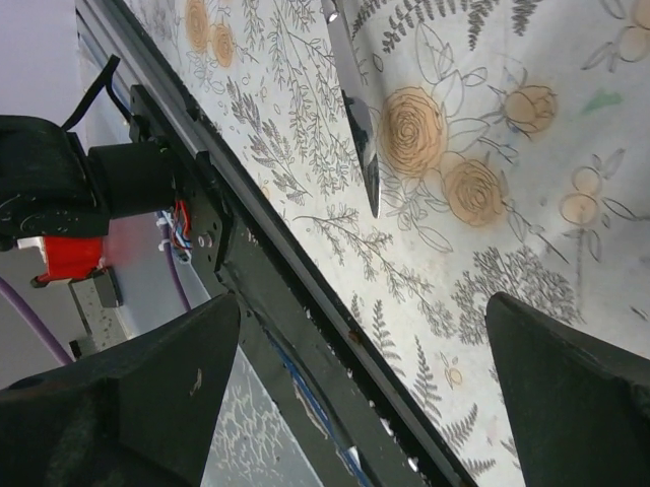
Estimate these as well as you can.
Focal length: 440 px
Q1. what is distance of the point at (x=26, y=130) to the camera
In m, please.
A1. roughly 0.336 metres

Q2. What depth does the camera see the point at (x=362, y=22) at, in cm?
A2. roughly 19.9 centimetres

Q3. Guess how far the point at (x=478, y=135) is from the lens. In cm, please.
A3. roughly 16.6 centimetres

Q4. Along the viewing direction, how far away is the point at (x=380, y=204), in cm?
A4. roughly 21.5 centimetres

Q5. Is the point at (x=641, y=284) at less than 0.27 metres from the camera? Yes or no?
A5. yes

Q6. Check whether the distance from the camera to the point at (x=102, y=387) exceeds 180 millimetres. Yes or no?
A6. no

